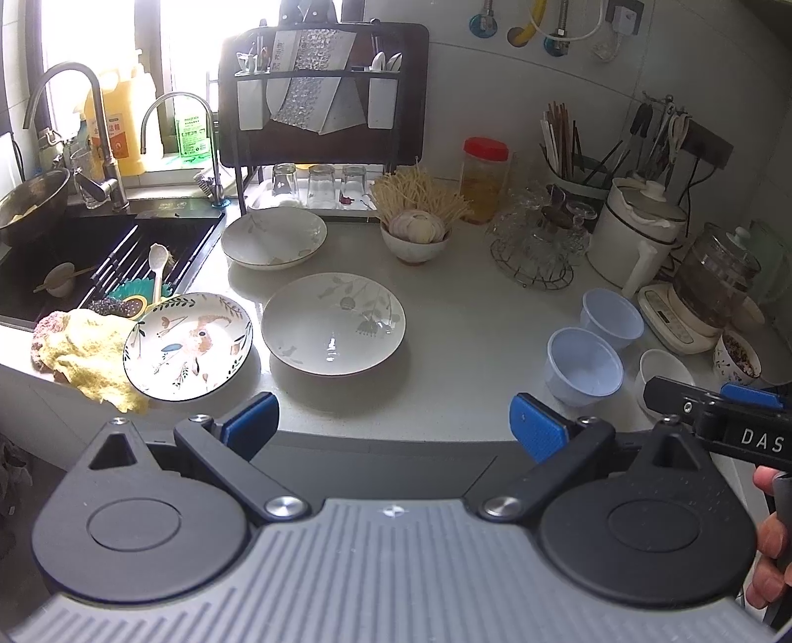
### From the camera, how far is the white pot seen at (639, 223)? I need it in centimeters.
56.4 centimeters

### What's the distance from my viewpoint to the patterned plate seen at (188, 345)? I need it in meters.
0.447 meters

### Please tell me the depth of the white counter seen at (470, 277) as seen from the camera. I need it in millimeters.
625 millimeters

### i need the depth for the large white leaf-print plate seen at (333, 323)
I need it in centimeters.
50.6 centimeters

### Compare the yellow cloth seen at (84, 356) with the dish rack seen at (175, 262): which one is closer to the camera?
The yellow cloth

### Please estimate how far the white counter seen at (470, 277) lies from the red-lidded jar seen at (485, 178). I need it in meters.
0.235 meters

